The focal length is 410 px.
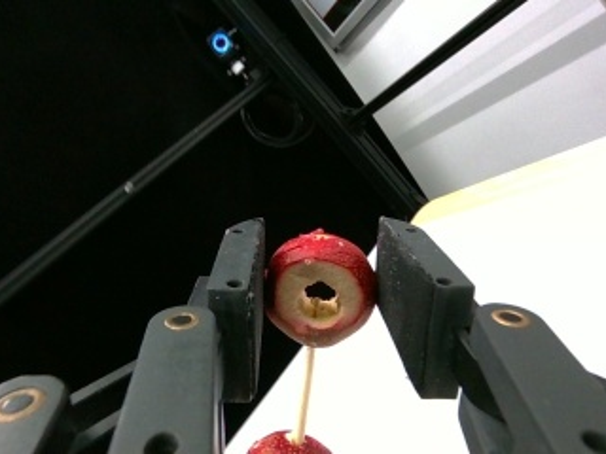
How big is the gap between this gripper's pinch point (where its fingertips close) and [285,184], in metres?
1.363

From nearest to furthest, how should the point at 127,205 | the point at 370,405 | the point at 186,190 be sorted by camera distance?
the point at 370,405 < the point at 127,205 < the point at 186,190

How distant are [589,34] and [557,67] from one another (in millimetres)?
107

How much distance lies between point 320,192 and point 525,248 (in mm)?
1196

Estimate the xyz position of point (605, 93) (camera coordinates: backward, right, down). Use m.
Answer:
(-1.199, 0.860, -0.381)

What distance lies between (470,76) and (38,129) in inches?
53.25

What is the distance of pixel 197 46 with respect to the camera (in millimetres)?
1389

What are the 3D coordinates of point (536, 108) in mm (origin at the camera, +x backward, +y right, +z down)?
(-1326, 740, -376)

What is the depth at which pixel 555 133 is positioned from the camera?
1.335m

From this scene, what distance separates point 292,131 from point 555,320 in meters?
1.327

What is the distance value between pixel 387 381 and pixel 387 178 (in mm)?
1206

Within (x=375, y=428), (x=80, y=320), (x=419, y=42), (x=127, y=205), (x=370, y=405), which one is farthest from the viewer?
(x=419, y=42)

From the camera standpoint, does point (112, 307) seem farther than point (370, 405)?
Yes

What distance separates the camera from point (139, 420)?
0.048 m

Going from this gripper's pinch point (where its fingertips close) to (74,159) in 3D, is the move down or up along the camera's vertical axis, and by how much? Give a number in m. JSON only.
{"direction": "up", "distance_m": 0.201}

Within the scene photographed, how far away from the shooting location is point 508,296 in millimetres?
311

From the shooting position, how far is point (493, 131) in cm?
144.9

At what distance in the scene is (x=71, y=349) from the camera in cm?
108.3

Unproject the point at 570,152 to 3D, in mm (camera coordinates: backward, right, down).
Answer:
(-442, 282, -79)

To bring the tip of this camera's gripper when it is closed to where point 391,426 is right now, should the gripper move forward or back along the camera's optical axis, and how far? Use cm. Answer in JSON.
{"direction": "forward", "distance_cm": 18.0}

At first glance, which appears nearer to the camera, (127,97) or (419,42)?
(127,97)

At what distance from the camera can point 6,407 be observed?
0.051 metres

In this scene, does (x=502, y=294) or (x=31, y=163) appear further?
(x=31, y=163)

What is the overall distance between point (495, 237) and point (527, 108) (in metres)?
1.166

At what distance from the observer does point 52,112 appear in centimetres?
115.2

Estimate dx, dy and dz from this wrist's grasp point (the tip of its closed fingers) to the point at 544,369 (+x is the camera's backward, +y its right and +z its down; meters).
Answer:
(0.057, 0.028, 0.013)

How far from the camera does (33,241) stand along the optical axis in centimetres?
108.3
